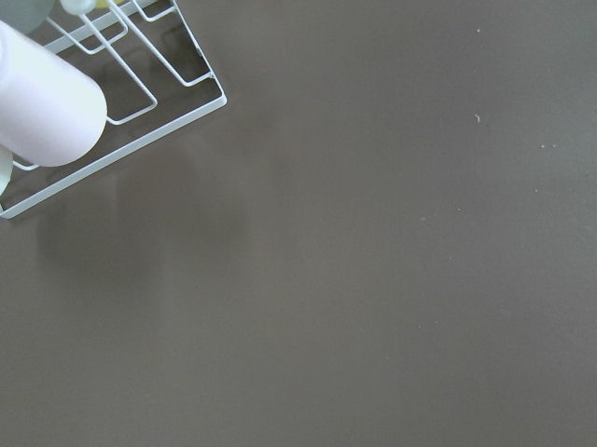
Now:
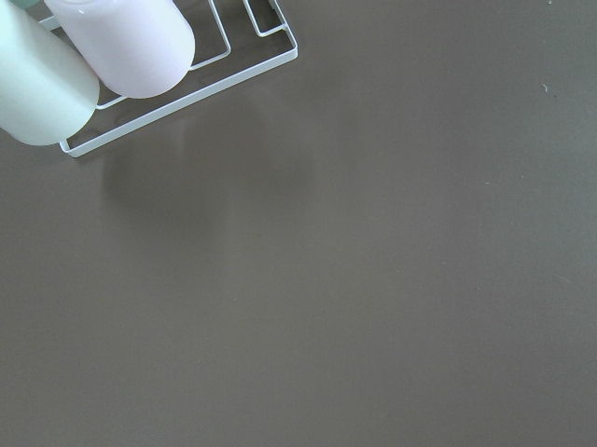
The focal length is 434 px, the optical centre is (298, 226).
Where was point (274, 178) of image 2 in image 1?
[209, 227]
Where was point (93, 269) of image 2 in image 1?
[30, 332]
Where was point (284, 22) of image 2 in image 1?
[209, 70]
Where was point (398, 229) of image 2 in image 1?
[336, 272]
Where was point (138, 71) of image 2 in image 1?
[43, 142]
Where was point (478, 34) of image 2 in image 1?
[408, 68]
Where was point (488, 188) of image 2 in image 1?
[424, 224]
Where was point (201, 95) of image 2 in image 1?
[131, 148]
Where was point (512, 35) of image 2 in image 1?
[441, 67]
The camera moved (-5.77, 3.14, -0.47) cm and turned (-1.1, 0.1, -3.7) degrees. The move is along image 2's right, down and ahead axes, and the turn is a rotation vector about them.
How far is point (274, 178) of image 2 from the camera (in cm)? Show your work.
Same point in image 1: (209, 227)
Lens distortion: small
Without the rotation = (209, 227) rotated by (1.1, -0.1, 3.7) degrees = (209, 213)
Shift in x = 209 - 274 = -65 px
Pixels from centre = 209 - 298 = -89 px
Depth = (focal length * move right - pixels from centre * move ahead) / shift = (434 * (-5.77) - (-89) * (-0.47)) / (-65) = (-2504.18 - 41.83) / (-65) = -2546.01 / (-65) = 39.2 cm
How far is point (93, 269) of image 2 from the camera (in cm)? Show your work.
Same point in image 1: (30, 332)
Lens distortion: small
Without the rotation = (30, 332) rotated by (1.1, -0.1, 3.7) degrees = (24, 306)
Shift in x = 24 - 93 = -69 px
Pixels from centre = 24 - 298 = -274 px
Depth = (focal length * move right - pixels from centre * move ahead) / shift = (434 * (-5.77) - (-274) * (-0.47)) / (-69) = (-2504.18 - 128.78) / (-69) = -2632.96 / (-69) = 38.2 cm
